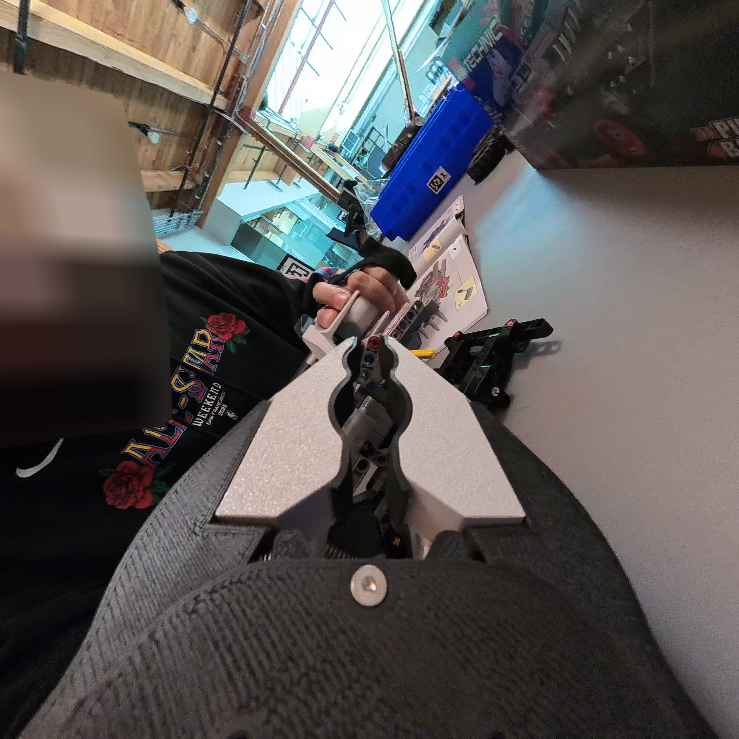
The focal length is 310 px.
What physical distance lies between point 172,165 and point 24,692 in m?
6.05

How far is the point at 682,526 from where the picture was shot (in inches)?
3.58

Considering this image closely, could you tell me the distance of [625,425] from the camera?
0.12 m

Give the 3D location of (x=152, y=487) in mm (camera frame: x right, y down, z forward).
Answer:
(-222, 121, 318)

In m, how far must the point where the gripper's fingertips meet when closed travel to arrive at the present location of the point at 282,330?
0.36

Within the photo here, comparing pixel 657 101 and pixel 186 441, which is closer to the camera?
pixel 657 101

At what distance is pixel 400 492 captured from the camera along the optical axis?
0.234 feet

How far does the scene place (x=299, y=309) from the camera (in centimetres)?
50.6

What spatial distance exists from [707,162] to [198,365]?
17.71 inches

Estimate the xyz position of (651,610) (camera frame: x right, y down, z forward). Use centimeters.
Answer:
(7.9, 6.7, 8.7)

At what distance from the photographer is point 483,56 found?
0.22 meters

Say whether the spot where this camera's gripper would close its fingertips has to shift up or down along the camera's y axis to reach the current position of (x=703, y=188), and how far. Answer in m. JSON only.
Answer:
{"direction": "up", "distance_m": 0.073}

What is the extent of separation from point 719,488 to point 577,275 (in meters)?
0.14

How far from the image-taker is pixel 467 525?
0.206ft

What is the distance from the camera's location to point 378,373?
0.18m

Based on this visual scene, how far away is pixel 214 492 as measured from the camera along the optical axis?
6.8cm

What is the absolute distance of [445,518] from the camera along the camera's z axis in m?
0.07

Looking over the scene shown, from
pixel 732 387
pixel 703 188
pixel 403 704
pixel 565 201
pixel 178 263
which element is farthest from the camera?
pixel 178 263

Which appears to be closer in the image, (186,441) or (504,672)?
(504,672)

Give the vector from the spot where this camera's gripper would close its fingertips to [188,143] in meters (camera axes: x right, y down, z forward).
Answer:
(-2.670, -3.312, 4.409)

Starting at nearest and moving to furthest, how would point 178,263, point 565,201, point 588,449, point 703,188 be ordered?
point 588,449 < point 703,188 < point 565,201 < point 178,263

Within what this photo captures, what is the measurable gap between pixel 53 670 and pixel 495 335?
1.202ft

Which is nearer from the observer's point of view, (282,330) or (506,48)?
(506,48)

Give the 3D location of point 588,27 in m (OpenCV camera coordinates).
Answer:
(0.098, -0.153, 0.139)

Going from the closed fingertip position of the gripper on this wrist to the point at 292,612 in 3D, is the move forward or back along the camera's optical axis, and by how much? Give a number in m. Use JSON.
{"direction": "back", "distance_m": 0.106}

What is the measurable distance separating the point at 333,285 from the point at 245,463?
0.795ft

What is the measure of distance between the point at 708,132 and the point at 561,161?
5.94 inches
